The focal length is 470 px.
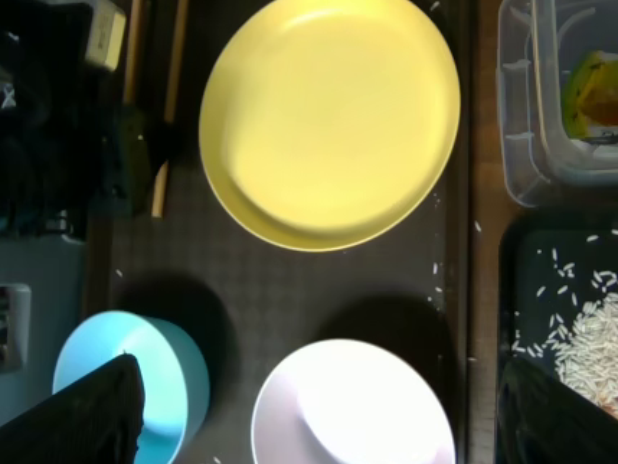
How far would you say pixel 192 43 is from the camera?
376 millimetres

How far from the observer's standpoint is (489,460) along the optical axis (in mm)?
277

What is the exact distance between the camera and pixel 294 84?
340mm

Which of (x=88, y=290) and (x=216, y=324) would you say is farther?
(x=88, y=290)

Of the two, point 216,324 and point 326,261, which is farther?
point 216,324

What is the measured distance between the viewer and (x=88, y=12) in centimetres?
26.6

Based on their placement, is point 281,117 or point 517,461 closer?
point 517,461

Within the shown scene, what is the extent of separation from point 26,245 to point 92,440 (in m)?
0.323

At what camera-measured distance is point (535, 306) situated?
27.5 cm

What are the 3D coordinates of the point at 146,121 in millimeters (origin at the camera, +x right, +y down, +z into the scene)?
(-110, -75, 317)

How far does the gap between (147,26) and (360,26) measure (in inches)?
7.43

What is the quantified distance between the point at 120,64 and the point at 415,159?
0.266m

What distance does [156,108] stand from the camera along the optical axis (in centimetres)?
38.4

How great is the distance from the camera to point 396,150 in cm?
30.9

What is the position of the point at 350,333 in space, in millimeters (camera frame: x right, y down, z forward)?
(28, 68, 314)

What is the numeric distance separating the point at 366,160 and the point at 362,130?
0.071ft

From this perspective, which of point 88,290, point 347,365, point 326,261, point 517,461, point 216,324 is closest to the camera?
point 517,461

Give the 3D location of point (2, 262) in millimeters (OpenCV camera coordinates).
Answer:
(-217, 22, 332)

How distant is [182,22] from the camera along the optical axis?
14.98 inches

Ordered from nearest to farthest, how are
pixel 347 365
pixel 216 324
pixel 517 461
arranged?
pixel 517 461
pixel 347 365
pixel 216 324

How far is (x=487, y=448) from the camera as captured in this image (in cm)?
27.8

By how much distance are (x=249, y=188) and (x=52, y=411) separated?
0.914ft

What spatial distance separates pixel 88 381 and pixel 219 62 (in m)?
0.300
